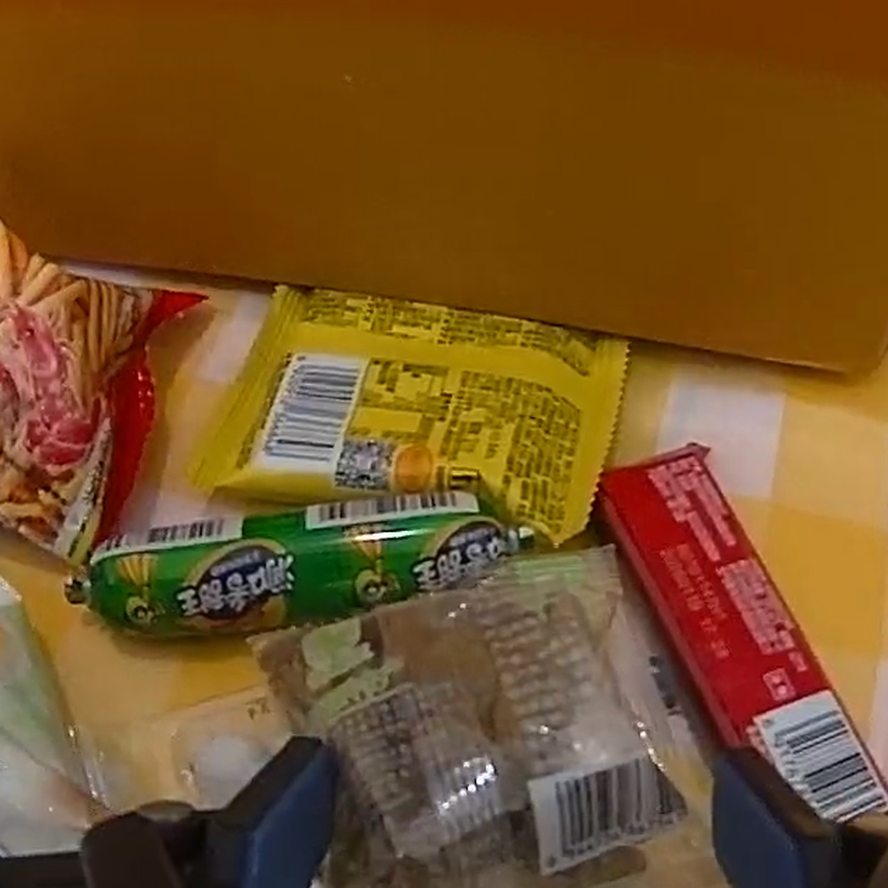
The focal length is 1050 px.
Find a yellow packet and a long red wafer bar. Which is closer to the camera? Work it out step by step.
Yellow packet: at (359, 392), depth ≈ 23.1 cm
Long red wafer bar: at (733, 632), depth ≈ 19.8 cm
Comparison: 19.8 < 23.1
Closer to the camera: long red wafer bar
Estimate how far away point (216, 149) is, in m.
0.219
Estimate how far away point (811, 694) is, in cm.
19.1
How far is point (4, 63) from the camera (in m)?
0.205
